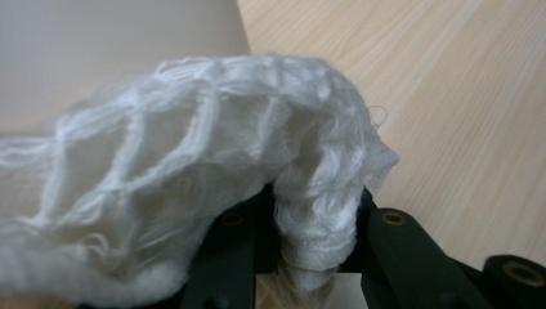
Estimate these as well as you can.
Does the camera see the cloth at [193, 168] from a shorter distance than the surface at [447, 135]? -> Yes
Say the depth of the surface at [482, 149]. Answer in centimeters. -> Approx. 15.9 centimeters
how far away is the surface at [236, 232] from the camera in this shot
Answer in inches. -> Approx. 2.6 inches
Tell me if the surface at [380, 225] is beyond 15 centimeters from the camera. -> No
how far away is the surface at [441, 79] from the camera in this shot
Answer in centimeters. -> Approx. 18.9 centimeters
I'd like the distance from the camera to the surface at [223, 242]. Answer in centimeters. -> Approx. 6.4 centimeters
